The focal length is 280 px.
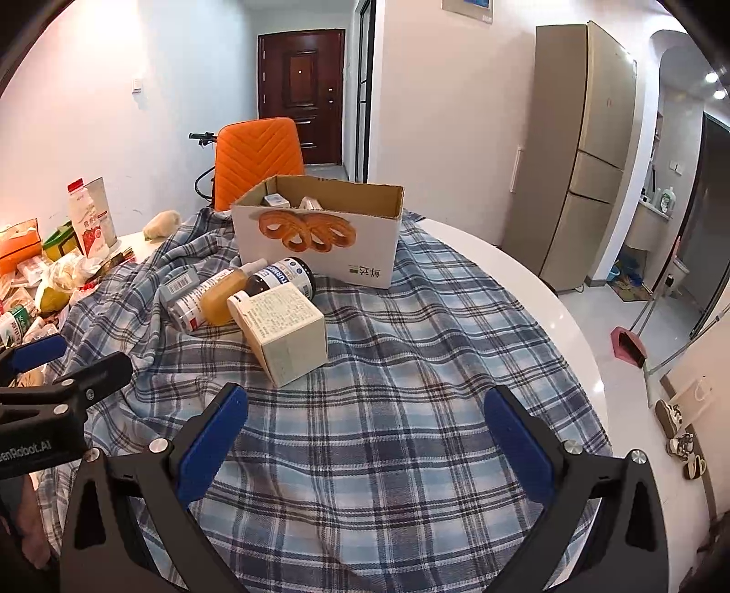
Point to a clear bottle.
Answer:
[187, 306]

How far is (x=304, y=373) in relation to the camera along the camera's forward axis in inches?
9.44

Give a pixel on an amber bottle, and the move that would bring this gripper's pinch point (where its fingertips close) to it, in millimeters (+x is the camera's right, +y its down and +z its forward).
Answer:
[224,297], offset (-145, -44, 135)

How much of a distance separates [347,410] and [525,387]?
0.171 m

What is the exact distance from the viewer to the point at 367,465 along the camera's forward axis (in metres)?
0.180

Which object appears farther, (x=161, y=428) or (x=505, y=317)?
(x=505, y=317)

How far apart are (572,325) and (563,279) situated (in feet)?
5.291

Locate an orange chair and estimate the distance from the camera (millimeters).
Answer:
(258, 158), 1013 millimeters

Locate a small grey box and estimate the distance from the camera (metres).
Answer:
(178, 283), 0.255 metres

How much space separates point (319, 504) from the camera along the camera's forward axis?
146 mm

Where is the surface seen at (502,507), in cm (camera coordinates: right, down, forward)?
(10.1, 14.9, 14.7)

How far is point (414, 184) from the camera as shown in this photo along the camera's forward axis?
5.159 feet

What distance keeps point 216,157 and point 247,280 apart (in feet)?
3.335

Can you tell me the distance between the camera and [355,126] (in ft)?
9.125

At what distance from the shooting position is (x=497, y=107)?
123.2 centimetres

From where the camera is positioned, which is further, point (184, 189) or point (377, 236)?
point (184, 189)

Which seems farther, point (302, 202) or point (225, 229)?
point (225, 229)

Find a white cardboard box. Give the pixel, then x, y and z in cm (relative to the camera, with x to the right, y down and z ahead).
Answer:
[320,237], at (-5.0, -7.6, 31.2)

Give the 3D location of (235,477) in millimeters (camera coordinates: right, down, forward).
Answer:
(-93, 126, 160)

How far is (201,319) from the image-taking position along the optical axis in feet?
0.879

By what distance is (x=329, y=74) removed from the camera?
2883mm

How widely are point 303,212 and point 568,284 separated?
1942 mm

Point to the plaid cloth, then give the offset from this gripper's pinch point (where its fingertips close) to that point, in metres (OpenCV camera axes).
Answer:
[388, 365], offset (0.021, 0.020, 0.126)
